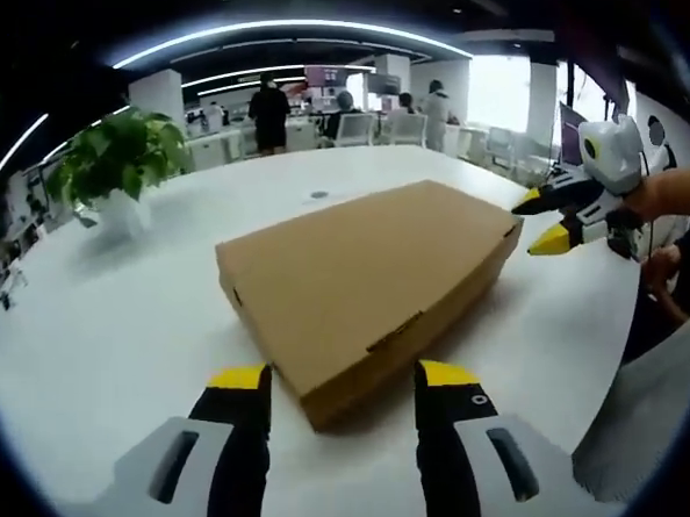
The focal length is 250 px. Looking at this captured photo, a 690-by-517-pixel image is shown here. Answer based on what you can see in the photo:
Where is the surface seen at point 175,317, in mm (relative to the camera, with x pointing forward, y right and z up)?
(239, -204, -72)

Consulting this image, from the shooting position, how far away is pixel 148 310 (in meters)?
0.243

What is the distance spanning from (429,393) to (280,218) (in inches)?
16.20

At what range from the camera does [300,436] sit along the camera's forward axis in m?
0.147

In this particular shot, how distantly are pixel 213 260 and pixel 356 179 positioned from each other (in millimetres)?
428

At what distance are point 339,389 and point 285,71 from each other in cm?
712.1

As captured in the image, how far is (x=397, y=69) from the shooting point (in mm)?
4876

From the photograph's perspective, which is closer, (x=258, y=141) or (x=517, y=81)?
(x=258, y=141)

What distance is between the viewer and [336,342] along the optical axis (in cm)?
11.5

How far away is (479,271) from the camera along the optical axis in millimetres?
178

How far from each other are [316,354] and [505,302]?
256mm

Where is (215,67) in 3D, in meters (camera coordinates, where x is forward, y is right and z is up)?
(3.998, -3.162, 4.650)

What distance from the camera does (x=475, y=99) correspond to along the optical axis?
13.082 feet

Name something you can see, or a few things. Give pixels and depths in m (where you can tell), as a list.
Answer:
- potted plant (120, 166)
- white round table (114, 340)
- small round fitting (318, 195): 0.534 m
- box (369, 282): 0.150 m

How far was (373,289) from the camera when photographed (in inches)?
5.72

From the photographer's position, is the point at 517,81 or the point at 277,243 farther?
the point at 517,81

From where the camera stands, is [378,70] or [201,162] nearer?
[201,162]

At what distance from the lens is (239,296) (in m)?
0.140
